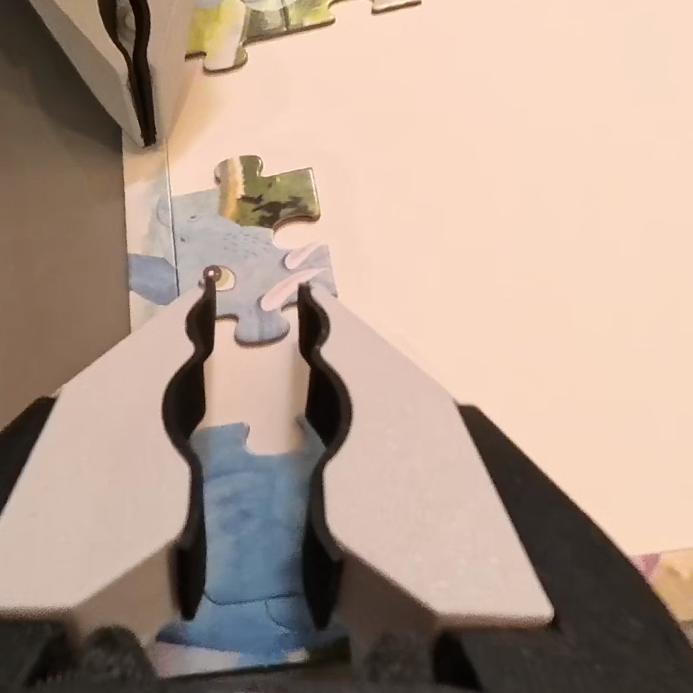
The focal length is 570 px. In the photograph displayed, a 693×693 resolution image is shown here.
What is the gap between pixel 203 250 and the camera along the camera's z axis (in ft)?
0.567

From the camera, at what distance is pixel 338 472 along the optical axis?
82 millimetres

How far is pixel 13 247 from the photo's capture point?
0.569 feet

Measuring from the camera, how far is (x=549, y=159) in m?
0.183

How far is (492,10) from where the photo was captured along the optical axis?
0.202 meters

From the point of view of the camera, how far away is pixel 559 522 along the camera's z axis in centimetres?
7.9

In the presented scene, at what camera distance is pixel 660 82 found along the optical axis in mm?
191

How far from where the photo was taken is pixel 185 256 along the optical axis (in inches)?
6.77

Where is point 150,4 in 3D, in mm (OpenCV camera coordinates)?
(-58, -100, 157)

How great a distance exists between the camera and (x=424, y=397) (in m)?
0.098
